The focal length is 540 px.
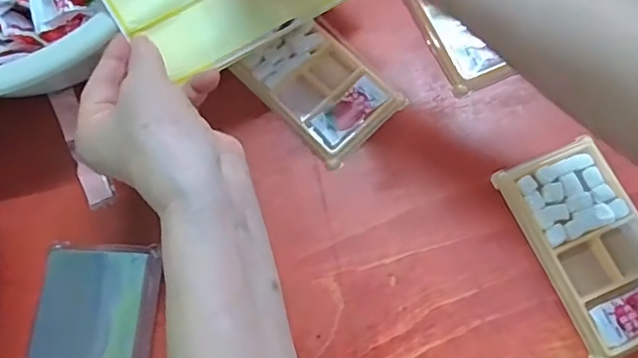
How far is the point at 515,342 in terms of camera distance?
361 mm

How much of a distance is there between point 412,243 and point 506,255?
65mm

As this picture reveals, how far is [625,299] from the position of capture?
35.1 centimetres

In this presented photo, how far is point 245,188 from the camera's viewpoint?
0.296 meters

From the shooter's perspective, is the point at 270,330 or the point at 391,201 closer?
the point at 270,330

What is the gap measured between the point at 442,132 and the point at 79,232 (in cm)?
27.6

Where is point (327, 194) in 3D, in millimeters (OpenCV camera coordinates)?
(6, 11, 392)

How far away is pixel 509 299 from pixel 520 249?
0.112 ft

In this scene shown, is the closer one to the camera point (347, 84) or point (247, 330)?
point (247, 330)

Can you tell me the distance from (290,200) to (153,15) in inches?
6.19

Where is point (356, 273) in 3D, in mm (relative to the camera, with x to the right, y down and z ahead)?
(26, 64, 376)

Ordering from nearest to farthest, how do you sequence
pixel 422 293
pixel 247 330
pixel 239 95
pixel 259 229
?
pixel 247 330 → pixel 259 229 → pixel 422 293 → pixel 239 95

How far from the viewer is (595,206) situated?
371 millimetres

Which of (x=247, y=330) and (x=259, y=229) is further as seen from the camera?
(x=259, y=229)

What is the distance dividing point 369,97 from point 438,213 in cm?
9.9

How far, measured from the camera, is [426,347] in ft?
1.184

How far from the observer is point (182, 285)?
26.8 cm

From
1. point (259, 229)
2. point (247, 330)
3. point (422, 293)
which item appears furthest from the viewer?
point (422, 293)

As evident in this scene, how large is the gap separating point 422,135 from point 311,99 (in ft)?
0.290

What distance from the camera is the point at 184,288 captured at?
26.7 centimetres

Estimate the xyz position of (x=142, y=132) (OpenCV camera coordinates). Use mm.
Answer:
(-91, -24, 276)

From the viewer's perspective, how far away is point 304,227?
38.5 centimetres

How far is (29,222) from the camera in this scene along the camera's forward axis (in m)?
0.393
